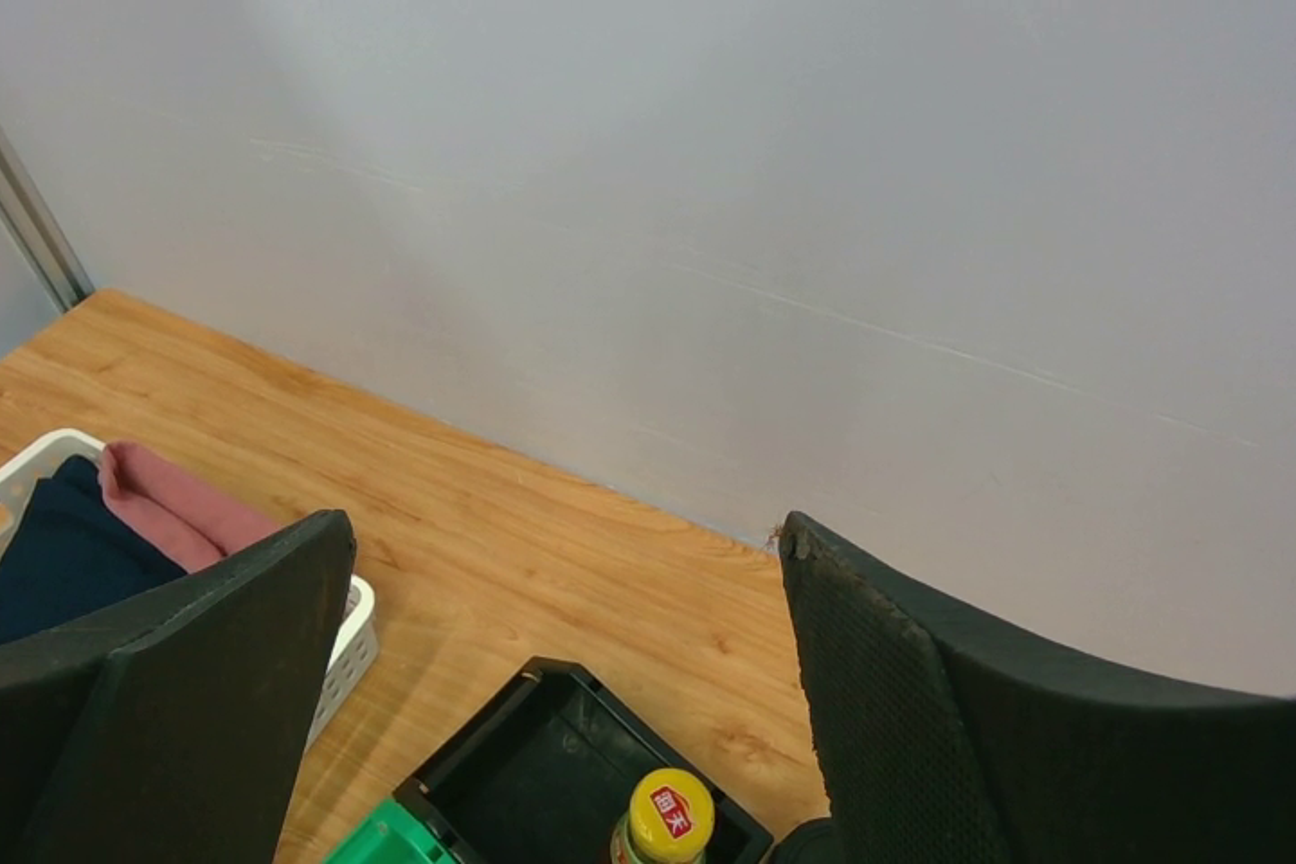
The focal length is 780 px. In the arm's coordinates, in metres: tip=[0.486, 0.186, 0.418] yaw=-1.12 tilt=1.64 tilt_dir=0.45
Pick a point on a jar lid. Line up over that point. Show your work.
Jar lid: pixel (672, 814)
Going straight down, the gripper lands: below the picture
Gap right in the picture ~ 0.047 m
Gap up in the picture ~ 0.012 m
Picture right, in the arm's axes = (cos(yaw), sin(yaw)) = (cos(-1.12), sin(-1.12)) = (0.436, -0.900)
Picture up, in the arm's axes = (-sin(yaw), cos(yaw)) = (0.900, 0.436)
Move = gap right * picture right + gap up * picture up = 0.047 * (0.436, -0.900) + 0.012 * (0.900, 0.436) = (0.031, -0.037) m
New position = tip + move = (0.486, 0.186) + (0.031, -0.037) = (0.517, 0.149) m
Length of the move = sqrt(0.031**2 + (-0.037)**2) = 0.048 m
Lined up to begin with (within 0.02 m)? 0.048 >= 0.02, so no
